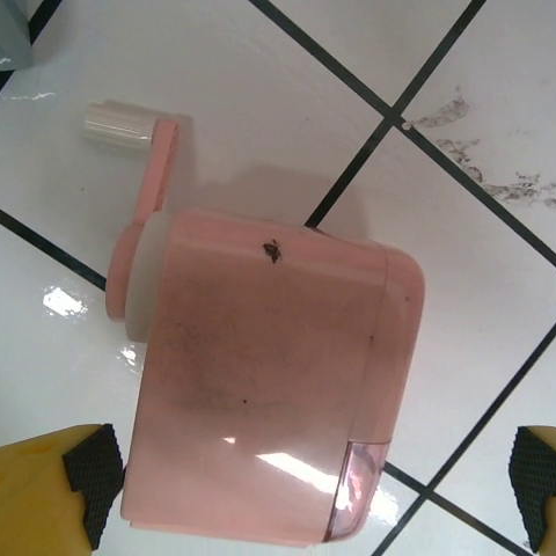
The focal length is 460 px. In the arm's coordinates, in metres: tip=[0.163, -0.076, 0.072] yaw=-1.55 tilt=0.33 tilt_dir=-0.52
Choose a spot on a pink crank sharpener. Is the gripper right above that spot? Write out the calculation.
Pink crank sharpener: pixel (265, 383)
Spot straight below the gripper: (311, 436)
Offset right in the image ~ -0.010 m
Offset up in the image ~ 0.013 m
Image right, in the arm's axes = (cos(yaw), sin(yaw)) = (cos(-1.55), sin(-1.55)) = (0.021, -1.000)
Image up, in the arm's axes = (-sin(yaw), cos(yaw)) = (1.000, 0.021)
Move = offset right * image right + offset up * image up = -0.010 * (0.021, -1.000) + 0.013 * (1.000, 0.021) = (0.013, 0.010) m
Target = tip + move = (0.163, -0.076) + (0.013, 0.010) = (0.176, -0.066) m
Distance to move = sqrt(0.013**2 + 0.010**2) = 0.016 m
Lined up (within 0.02 m)? 0.016 < 0.02, so yes
